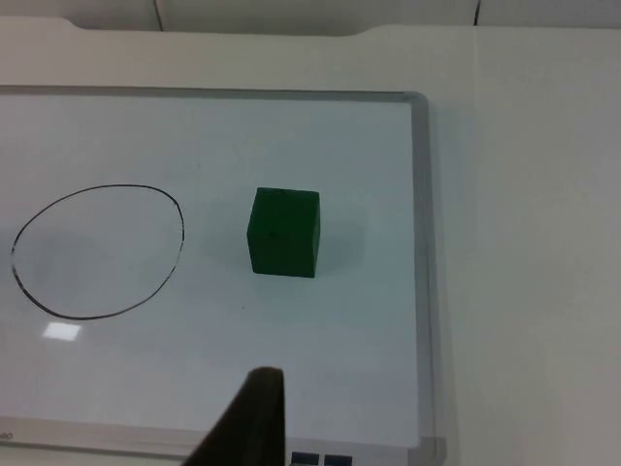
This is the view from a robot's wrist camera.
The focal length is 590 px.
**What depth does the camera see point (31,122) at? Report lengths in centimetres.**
61.9

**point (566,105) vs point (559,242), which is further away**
point (566,105)

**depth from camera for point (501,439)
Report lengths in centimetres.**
38.3

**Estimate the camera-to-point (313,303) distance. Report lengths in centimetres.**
45.4

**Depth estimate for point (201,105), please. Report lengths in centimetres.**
62.3

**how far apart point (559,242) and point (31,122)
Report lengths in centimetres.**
52.4

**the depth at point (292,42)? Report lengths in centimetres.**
70.1

